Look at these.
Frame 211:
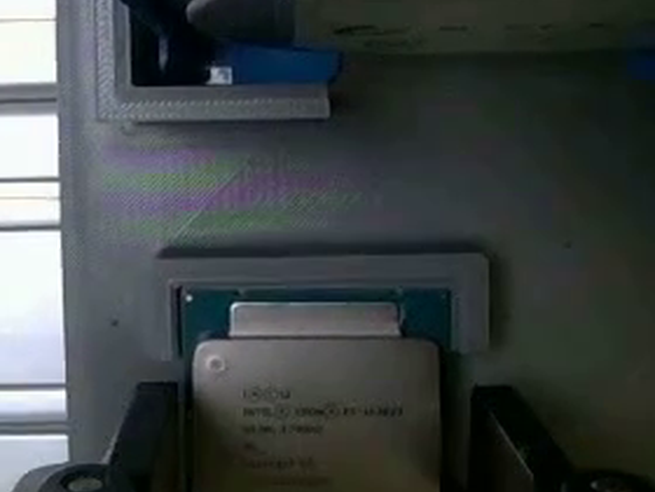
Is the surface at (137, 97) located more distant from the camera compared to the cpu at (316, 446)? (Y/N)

N

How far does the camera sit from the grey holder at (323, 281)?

~15.5 centimeters

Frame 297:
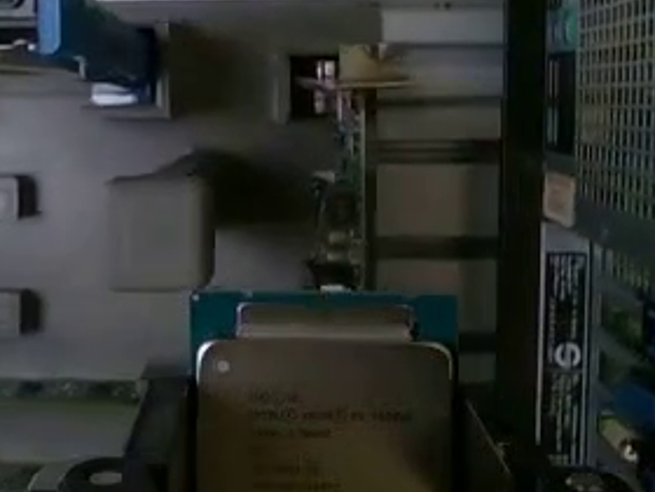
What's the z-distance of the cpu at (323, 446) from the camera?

~14.1 centimeters

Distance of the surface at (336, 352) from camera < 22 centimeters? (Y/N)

Y

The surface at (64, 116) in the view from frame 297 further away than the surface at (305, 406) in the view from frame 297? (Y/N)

Y

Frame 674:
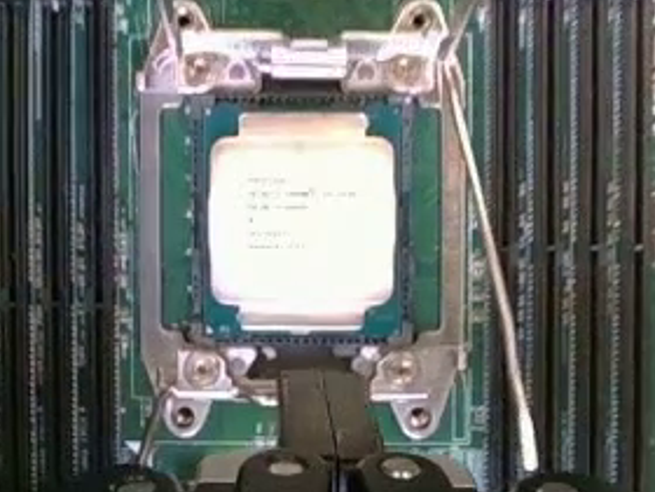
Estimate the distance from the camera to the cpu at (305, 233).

~21.5 centimeters

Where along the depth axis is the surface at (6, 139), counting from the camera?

~21.3 centimeters

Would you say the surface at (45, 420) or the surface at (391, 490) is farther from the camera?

the surface at (45, 420)

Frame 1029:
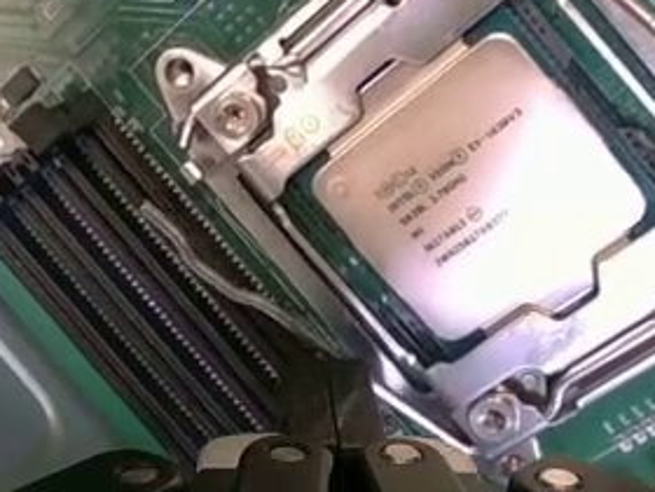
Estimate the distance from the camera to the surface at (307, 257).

~16.8 centimeters

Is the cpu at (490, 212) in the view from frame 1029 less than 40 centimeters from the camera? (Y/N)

Y

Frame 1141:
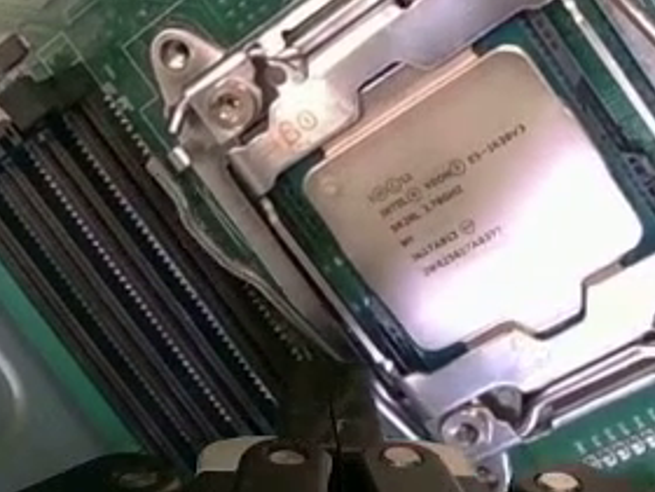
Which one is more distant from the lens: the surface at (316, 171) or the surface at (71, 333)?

the surface at (71, 333)

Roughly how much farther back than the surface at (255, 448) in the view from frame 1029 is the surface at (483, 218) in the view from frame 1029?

~3.6 centimeters

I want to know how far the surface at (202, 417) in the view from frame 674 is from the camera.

~22.6 centimeters

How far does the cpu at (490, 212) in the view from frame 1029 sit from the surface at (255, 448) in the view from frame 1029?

~5.9 centimeters

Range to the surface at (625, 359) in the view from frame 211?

~17.0 centimeters

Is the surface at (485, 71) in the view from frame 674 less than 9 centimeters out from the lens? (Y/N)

N

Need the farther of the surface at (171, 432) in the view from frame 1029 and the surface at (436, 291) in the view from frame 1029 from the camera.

the surface at (171, 432) in the view from frame 1029

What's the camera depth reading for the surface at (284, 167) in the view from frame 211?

~16.1 centimeters

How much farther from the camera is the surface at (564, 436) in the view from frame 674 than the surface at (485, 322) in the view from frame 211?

7.3 centimeters

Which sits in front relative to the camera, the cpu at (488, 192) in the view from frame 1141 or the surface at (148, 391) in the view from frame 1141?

the cpu at (488, 192) in the view from frame 1141

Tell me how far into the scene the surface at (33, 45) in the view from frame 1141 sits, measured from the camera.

~16.3 centimeters

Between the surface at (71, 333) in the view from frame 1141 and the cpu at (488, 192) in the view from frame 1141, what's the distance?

~8.5 centimeters

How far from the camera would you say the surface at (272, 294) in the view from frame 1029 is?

~17.6 centimeters

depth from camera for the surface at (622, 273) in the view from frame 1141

~15.1 centimeters

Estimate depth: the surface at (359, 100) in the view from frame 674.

~21.5 centimeters

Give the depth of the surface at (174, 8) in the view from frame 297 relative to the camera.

~35.7 centimeters

